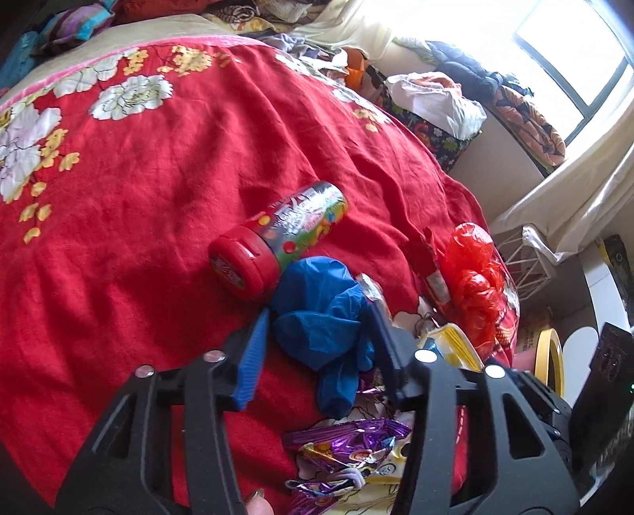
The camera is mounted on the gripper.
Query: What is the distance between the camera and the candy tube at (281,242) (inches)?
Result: ~4.5 inches.
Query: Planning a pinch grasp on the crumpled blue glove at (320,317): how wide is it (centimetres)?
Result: ~4.0 centimetres.
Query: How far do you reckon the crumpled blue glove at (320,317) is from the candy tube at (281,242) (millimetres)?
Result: ~39 millimetres.
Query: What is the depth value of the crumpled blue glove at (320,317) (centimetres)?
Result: ~10.7 centimetres.
